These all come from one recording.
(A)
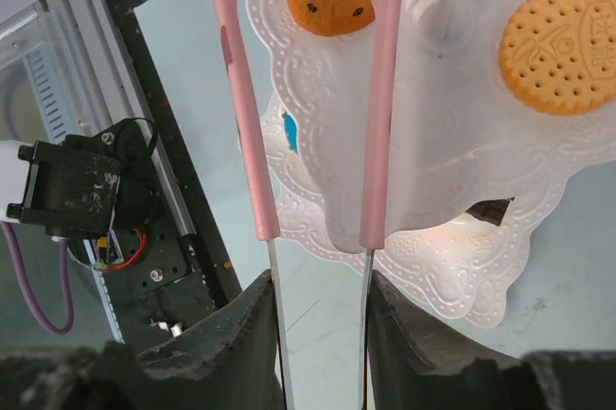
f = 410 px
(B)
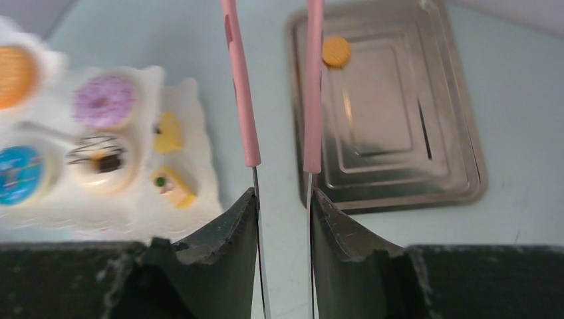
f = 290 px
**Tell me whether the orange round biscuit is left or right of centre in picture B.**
left

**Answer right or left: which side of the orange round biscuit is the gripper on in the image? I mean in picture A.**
left

